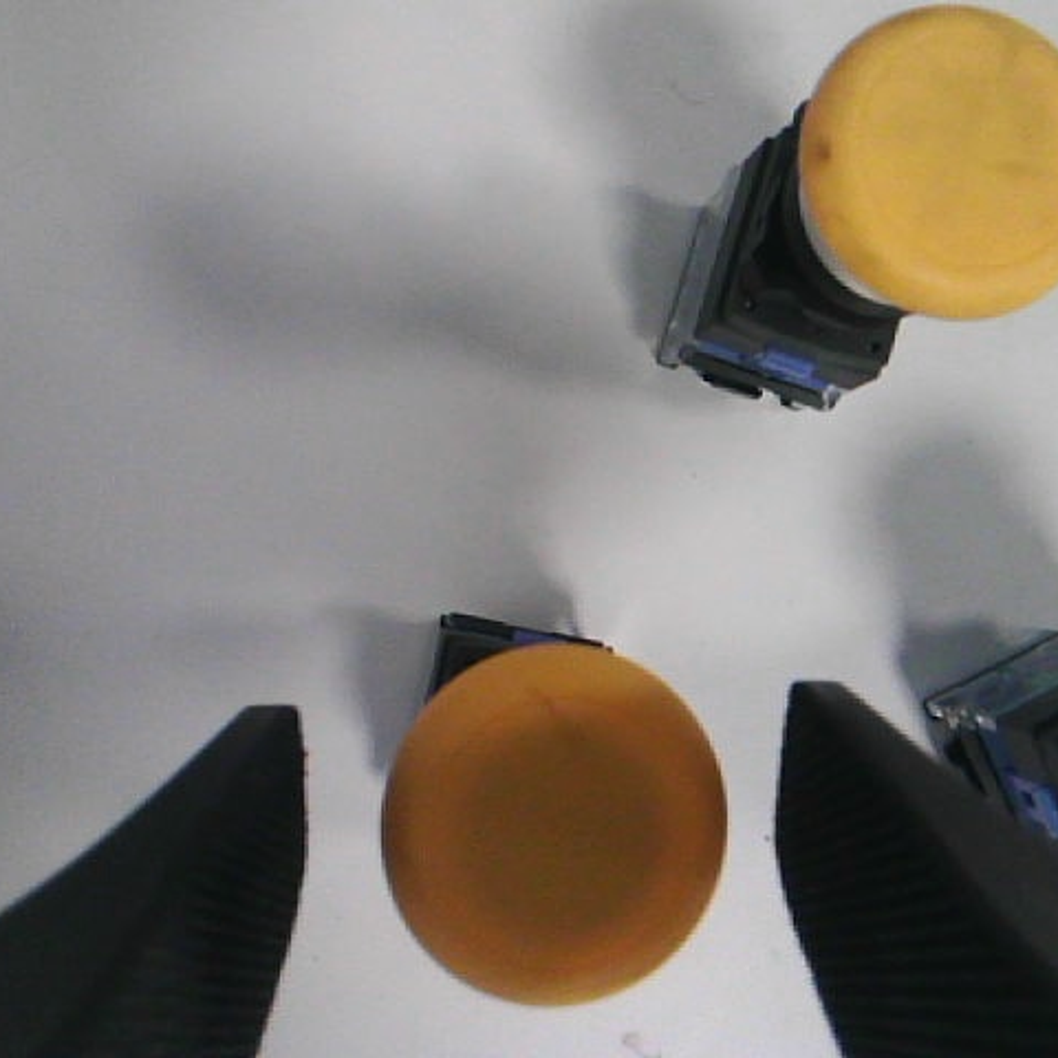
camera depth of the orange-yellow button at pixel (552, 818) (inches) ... 4.7
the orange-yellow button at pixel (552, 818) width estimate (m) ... 0.040
